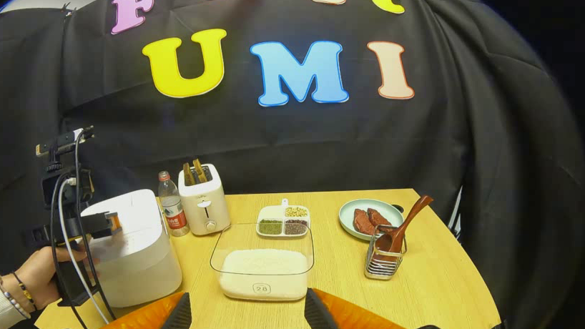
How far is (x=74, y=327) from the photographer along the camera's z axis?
200 millimetres

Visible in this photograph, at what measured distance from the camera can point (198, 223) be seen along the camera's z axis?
1.890ft

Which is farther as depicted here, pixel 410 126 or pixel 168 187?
pixel 410 126

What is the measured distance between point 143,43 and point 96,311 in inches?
41.27

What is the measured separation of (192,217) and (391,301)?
0.557m

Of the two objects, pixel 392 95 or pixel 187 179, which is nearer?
pixel 187 179

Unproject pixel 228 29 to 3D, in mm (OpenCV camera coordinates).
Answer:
(-202, -604, 719)

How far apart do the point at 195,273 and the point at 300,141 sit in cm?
64.3

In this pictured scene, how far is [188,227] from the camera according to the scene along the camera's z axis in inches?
23.85

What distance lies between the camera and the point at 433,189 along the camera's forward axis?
0.906m

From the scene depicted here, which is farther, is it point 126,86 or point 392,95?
point 392,95

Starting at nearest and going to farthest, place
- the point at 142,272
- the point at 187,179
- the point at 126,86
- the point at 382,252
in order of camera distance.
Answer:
the point at 142,272 < the point at 382,252 < the point at 187,179 < the point at 126,86

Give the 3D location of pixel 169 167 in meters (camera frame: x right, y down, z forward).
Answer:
(-0.492, 0.002, 0.829)

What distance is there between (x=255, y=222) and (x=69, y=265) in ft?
1.793

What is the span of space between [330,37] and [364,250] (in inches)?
33.54

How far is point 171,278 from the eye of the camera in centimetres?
34.9

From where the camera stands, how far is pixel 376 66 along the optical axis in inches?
32.42

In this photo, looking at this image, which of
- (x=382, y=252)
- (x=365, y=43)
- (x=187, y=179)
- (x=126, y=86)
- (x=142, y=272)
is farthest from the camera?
(x=365, y=43)

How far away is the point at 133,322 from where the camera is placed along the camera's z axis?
2.70 inches

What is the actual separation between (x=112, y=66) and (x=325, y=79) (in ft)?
2.822

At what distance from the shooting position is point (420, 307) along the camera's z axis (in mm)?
336

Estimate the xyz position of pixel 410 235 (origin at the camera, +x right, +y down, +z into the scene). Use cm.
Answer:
(35.5, 21.0, 57.4)

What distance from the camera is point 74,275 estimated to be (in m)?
0.151
